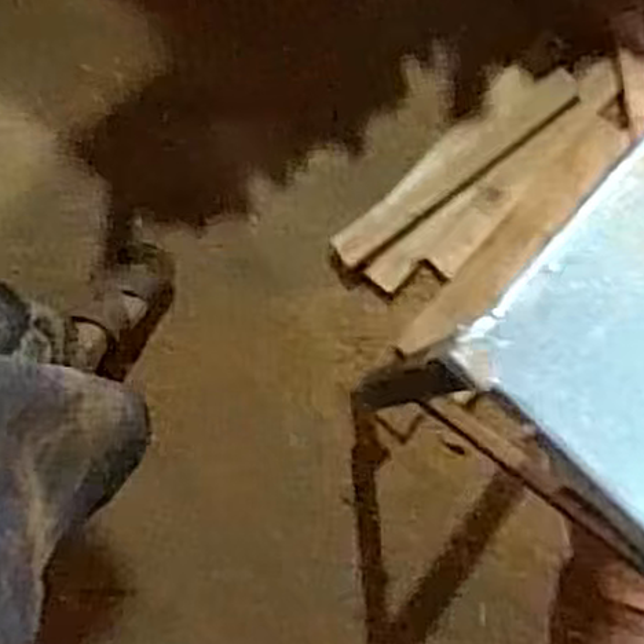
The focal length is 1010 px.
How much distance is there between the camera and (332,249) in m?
1.50

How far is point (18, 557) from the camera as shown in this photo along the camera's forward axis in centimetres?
69.7

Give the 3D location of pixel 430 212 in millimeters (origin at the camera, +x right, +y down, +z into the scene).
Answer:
(159, -164, 1515)

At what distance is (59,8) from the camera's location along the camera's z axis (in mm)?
1518

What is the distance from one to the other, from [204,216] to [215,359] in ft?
0.70

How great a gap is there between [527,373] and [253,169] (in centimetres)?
76.0

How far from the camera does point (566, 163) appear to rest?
155.1cm

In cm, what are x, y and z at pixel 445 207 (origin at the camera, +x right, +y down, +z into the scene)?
(18.1, -17.2, 152.0)

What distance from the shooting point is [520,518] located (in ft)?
4.81

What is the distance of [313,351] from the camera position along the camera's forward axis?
1485 millimetres

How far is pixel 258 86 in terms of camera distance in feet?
5.06

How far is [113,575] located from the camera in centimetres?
144.0

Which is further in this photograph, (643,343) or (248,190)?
(248,190)

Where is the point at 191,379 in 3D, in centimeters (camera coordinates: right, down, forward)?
(-19.2, 8.3, 148.9)

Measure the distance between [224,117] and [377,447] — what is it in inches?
21.36

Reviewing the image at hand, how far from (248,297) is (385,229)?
227 millimetres

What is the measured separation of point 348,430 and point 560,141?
21.26 inches

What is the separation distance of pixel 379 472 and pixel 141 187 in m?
0.55

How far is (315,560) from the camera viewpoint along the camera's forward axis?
4.748ft

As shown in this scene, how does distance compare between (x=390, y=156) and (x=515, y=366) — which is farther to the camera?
(x=390, y=156)

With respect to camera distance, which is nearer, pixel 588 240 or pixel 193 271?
pixel 588 240
